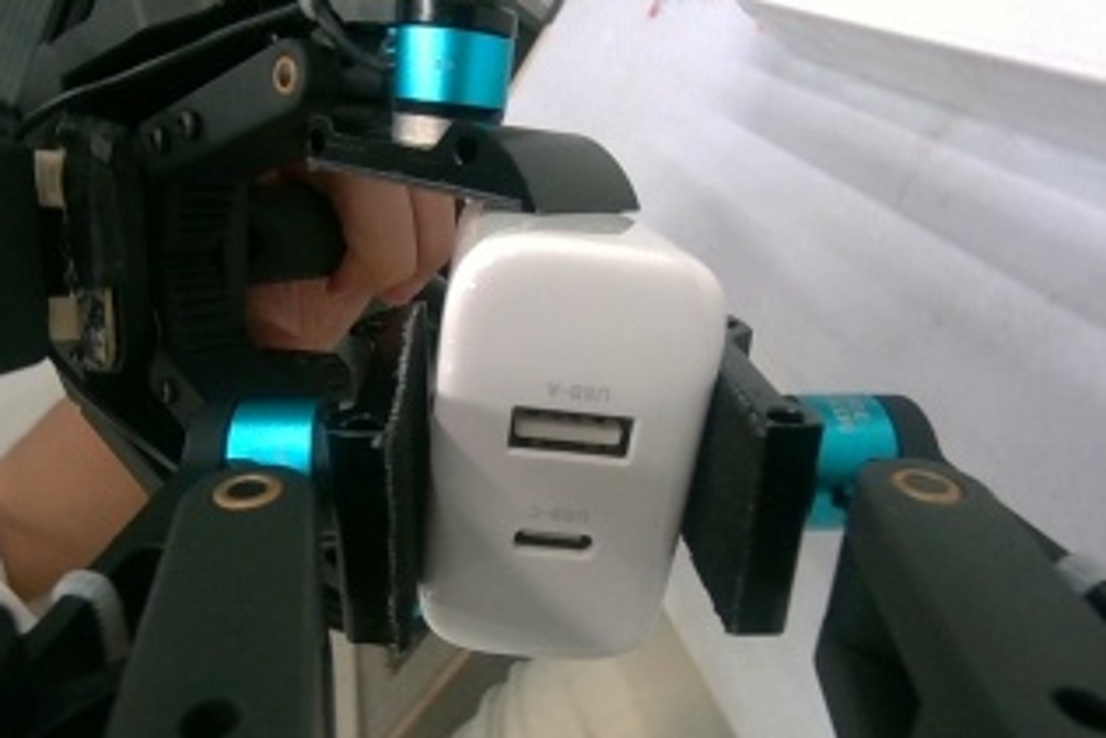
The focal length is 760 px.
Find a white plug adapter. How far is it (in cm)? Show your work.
Position in the image: (582, 320)
Opposite edges: (437, 419), (694, 451)
Apparent size = sqrt((694 - 437)^2 + (451 - 419)^2) = 259 px
Real size: about 2.8 cm
Distance from the camera = focal length * real size / apparent size = 760 * 2.8 / 259 = 8.2 cm
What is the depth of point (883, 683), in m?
0.069
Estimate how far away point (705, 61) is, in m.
0.278
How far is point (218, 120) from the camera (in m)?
0.120
